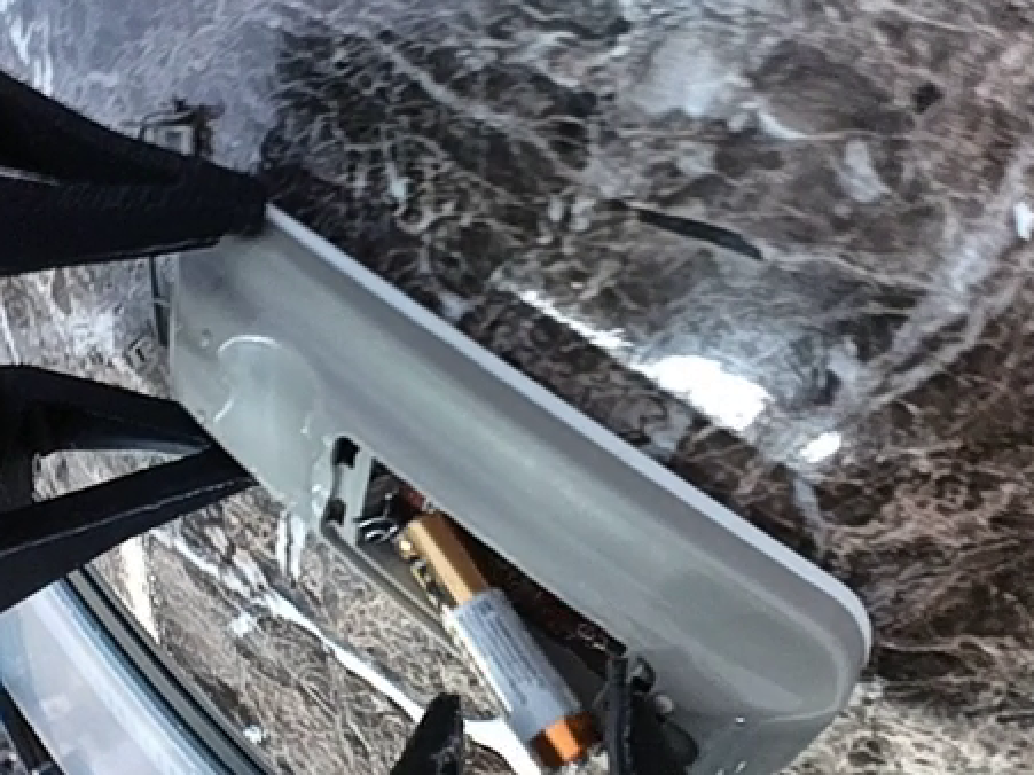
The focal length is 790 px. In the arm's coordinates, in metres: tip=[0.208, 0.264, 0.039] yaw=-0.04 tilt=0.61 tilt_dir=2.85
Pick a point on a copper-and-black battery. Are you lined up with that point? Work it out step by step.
Copper-and-black battery: at (551, 725)
Going straight down, the gripper lands at: (593, 664)
Offset right in the picture ≈ 0.000 m
Offset up in the picture ≈ -0.002 m
Picture right, in the arm's axes = (cos(yaw), sin(yaw)) = (cos(-0.04), sin(-0.04)) = (0.999, -0.040)
Picture up, in the arm's axes = (-sin(yaw), cos(yaw)) = (0.040, 0.999)
Move = offset right × picture right + offset up × picture up = 0.000 × (0.999, -0.040) + (-0.002) × (0.040, 0.999) = (0.000, -0.002) m
New position = tip + move = (0.208, 0.264) + (0.000, -0.002) = (0.208, 0.262) m
Length of the move = √(0.000² + (-0.002)²) = 0.002 m
Lined up (within 0.02 m)? 0.002 < 0.02, so yes
